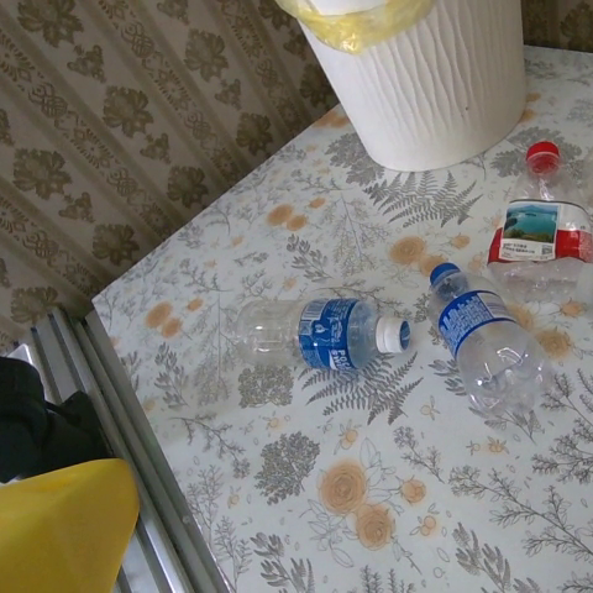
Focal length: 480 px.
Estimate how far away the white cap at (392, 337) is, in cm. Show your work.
Real size ≈ 2.9 cm
Edges: (392, 318), (392, 352)
Size in pixels = 352 − 318 = 34 px
Depth = focal length × real size / size in pixels = 480 × 2.9 / 34 = 40.9 cm
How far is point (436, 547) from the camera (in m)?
0.331
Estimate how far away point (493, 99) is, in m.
0.535
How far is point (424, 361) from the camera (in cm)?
42.7
